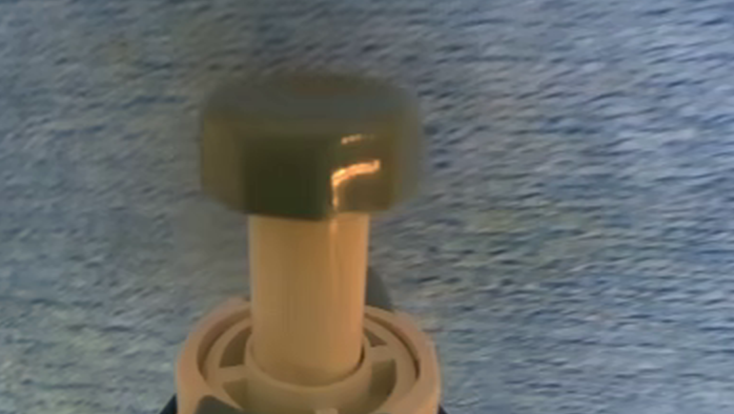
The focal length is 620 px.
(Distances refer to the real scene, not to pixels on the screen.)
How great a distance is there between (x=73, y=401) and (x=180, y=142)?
92 millimetres

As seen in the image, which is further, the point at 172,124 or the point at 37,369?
the point at 37,369

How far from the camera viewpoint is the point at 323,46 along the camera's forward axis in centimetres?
13.0

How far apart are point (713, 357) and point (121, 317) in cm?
14.7

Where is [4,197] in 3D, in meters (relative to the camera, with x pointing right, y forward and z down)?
(-0.093, 0.148, -0.002)

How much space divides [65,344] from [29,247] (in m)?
0.031

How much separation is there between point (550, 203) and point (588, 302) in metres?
0.027

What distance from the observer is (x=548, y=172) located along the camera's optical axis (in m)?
0.140

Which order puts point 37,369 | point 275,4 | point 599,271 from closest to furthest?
point 275,4, point 599,271, point 37,369

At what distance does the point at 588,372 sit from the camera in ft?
0.528

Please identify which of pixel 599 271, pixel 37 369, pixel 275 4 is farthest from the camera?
pixel 37 369

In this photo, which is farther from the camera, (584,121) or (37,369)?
(37,369)

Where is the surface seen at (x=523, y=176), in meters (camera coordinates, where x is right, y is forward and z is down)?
(0.033, 0.140, -0.007)

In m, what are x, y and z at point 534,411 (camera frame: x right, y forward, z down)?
(0.042, 0.167, 0.052)

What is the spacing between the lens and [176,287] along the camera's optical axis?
156mm

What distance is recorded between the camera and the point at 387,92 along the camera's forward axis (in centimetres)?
13.1

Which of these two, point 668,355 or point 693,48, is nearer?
point 693,48

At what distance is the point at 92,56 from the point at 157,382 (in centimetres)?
9.2

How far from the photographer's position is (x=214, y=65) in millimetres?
132

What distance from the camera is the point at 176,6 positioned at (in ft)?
0.417

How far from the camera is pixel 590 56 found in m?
0.129

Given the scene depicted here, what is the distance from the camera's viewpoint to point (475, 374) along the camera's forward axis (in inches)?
6.41
